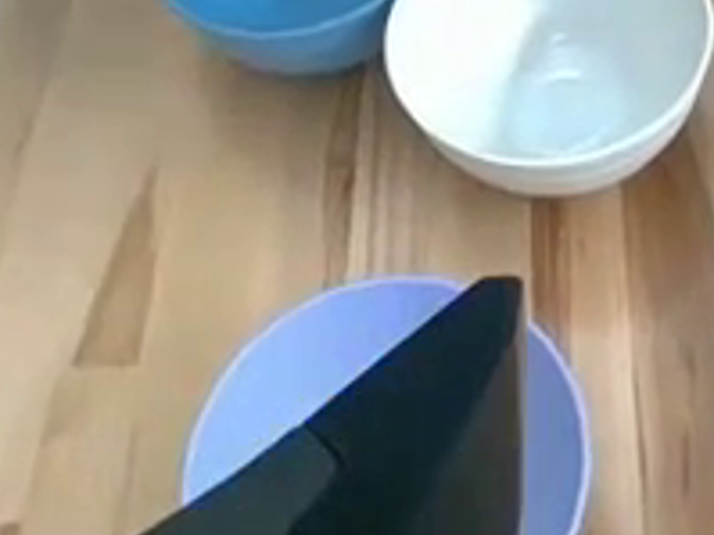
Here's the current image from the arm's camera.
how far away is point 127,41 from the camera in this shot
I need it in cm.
roughly 67.3 cm
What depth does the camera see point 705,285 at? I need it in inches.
roughly 20.4 in
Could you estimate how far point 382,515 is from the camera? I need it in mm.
roughly 66 mm
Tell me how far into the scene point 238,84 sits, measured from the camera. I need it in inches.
roughly 25.1 in
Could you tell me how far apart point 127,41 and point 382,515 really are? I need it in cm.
roughly 63.6 cm
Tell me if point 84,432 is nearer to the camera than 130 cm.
yes
